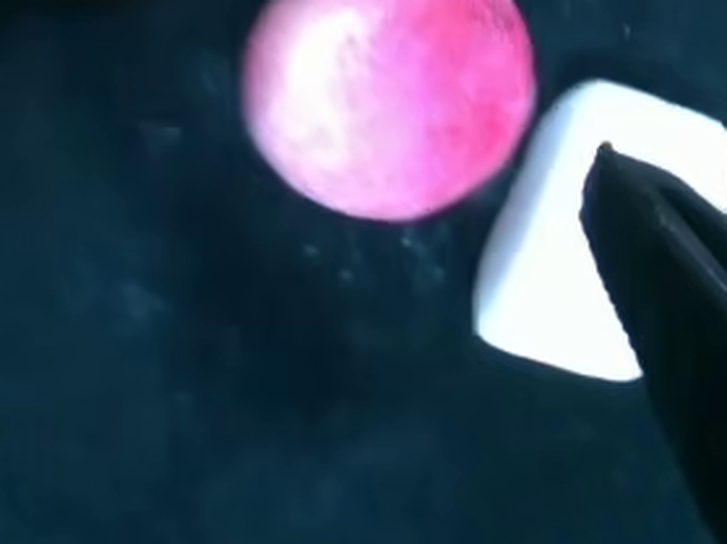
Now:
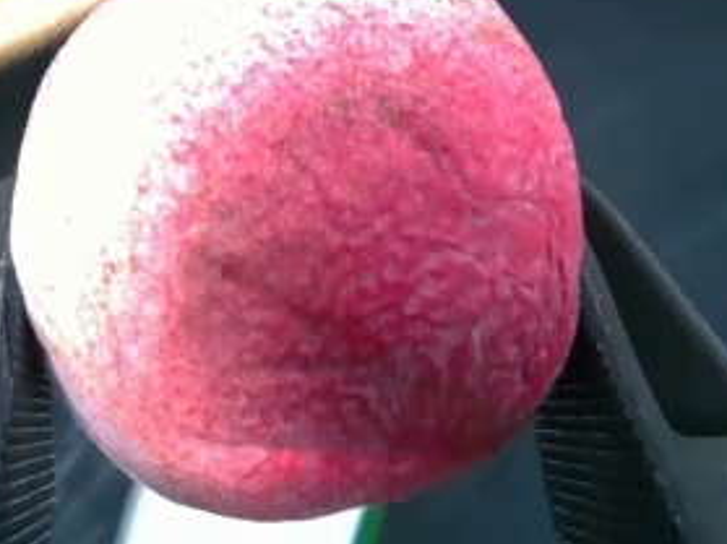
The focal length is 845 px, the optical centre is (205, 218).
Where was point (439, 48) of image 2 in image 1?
moved
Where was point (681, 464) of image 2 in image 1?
on the gripper
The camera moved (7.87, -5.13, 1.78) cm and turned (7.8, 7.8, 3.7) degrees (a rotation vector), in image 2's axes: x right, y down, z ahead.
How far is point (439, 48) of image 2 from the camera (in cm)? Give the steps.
In image 1: it moved, so can't triangulate
Depth ≈ 8.6 cm
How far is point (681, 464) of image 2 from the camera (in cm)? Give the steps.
In image 1: it moves with the camera, so can't triangulate
Depth ≈ 8.0 cm
